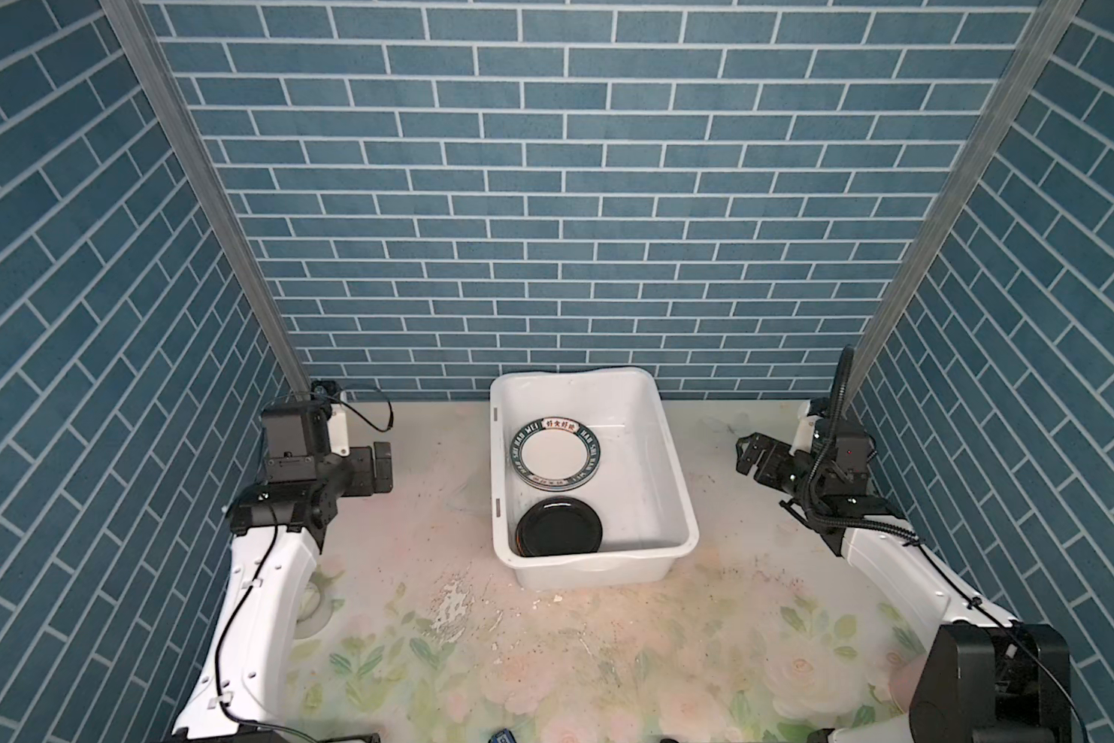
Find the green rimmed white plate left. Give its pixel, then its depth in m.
(552, 453), 1.117 m
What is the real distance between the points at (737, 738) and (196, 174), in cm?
118.2
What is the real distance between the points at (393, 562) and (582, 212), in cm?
69.0
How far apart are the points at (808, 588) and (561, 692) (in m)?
0.470
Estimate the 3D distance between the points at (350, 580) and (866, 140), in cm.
109.9
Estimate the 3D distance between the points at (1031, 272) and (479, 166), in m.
0.818
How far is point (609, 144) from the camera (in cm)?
85.2
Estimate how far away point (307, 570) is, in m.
0.519
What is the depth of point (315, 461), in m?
0.580
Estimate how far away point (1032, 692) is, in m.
0.458
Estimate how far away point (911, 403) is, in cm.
102.6
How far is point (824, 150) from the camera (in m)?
0.862
